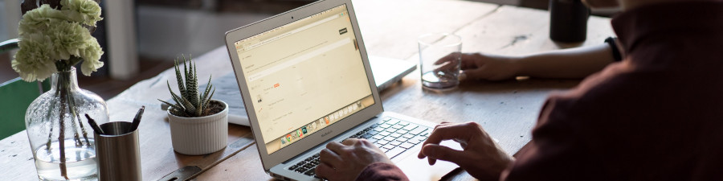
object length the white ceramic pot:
0.1m
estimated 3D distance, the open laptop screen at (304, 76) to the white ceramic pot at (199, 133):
0.2m
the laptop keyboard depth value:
2.1m
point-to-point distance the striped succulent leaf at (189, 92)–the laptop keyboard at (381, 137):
0.3m
